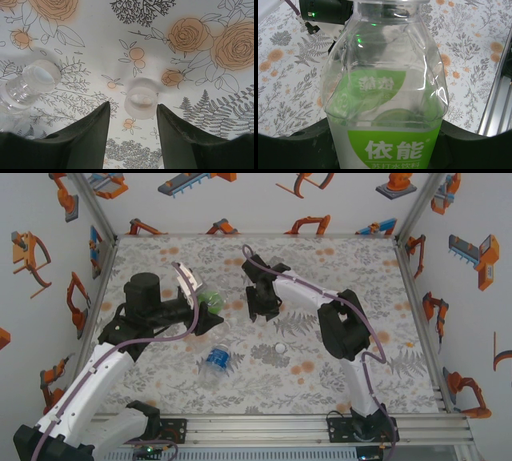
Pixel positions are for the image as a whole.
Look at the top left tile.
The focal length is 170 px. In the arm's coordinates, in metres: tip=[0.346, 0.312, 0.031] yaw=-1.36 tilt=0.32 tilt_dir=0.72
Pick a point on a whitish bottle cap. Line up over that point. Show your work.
Whitish bottle cap: pixel (141, 100)
Going straight down, the gripper lands at: (135, 95)
Error right in the image ≈ 0.007 m
Error up in the image ≈ -0.008 m
Image right, in the arm's axes = (cos(yaw), sin(yaw)) = (cos(-1.36), sin(-1.36)) = (0.209, -0.978)
Image up, in the arm's axes = (-sin(yaw), cos(yaw)) = (0.978, 0.209)
Move = error right · image right + error up · image up = 0.007 · (0.209, -0.978) + (-0.008) · (0.978, 0.209) = (-0.006, -0.009) m
New position = tip + move = (0.346, 0.312) + (-0.006, -0.009) = (0.340, 0.303) m
Distance to move = √((-0.006)² + (-0.009)²) = 0.011 m
Lined up to begin with (within 0.02 m)? 0.011 < 0.02, so yes
